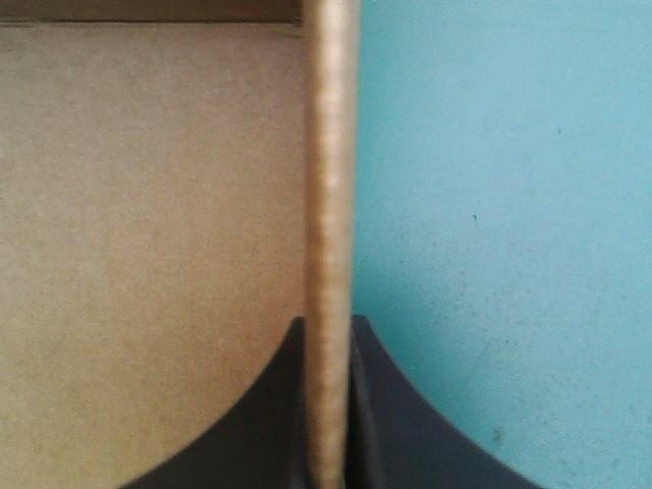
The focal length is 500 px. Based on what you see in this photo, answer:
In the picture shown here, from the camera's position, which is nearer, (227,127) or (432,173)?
(227,127)

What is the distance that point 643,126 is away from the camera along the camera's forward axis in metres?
0.359

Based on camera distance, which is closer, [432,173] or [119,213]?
[119,213]

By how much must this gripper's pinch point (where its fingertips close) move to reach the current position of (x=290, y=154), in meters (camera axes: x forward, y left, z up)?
(0.051, 0.013, 0.055)

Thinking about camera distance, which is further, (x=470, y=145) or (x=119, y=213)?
(x=470, y=145)

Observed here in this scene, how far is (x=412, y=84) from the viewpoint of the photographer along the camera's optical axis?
0.409 metres

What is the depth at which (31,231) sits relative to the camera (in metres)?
0.177

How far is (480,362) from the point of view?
0.339 m

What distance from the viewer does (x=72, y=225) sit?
6.95 inches

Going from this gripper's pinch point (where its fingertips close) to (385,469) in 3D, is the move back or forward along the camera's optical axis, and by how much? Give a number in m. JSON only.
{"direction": "back", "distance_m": 0.059}

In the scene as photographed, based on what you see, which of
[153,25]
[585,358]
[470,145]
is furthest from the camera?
[470,145]

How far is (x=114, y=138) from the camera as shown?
0.174 m

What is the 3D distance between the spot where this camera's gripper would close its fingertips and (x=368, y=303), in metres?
0.248

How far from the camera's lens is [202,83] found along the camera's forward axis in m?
0.173

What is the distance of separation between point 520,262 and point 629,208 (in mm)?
81

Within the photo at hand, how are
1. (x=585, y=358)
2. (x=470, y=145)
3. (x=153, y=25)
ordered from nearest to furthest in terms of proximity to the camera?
(x=153, y=25) < (x=585, y=358) < (x=470, y=145)

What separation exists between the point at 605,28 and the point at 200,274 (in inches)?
14.61

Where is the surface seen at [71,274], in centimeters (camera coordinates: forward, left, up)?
(17.8, 8.9, -1.9)

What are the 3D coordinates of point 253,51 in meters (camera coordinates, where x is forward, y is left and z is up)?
(0.172, 0.024, 0.058)

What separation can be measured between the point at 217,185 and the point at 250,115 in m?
0.027

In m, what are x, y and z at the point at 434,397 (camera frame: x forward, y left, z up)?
(0.339, -0.073, -0.118)

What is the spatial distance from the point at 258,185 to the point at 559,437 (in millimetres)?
265

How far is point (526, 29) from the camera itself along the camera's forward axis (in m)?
0.401

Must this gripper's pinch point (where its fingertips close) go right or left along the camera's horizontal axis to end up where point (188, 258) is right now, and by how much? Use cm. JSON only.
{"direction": "left", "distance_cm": 4.9}

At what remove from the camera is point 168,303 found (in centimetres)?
17.9

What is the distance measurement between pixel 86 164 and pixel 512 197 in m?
0.290

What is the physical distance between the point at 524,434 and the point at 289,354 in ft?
0.921
